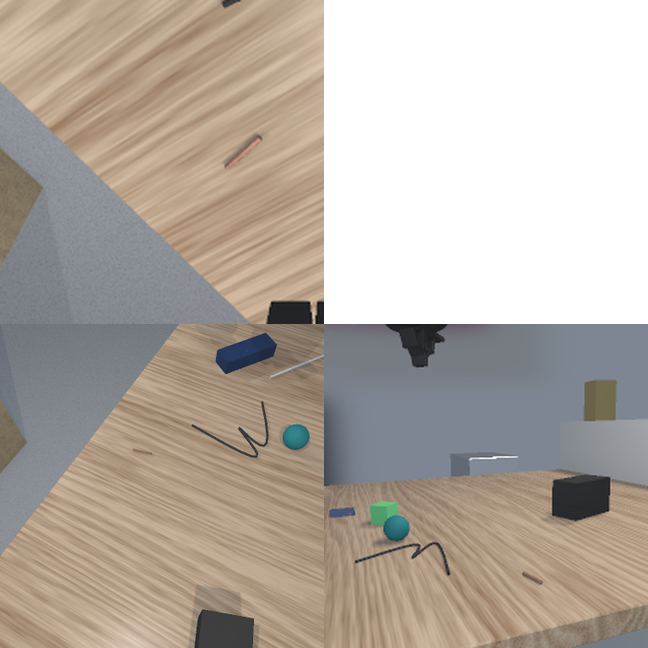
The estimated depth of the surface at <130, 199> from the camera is 428 mm.
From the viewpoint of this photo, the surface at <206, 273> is 461 mm away.
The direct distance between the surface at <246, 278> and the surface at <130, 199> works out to 114 mm.
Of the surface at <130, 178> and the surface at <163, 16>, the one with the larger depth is the surface at <130, 178>.
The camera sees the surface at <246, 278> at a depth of 459 mm.
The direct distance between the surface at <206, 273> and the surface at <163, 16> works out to 214 mm.
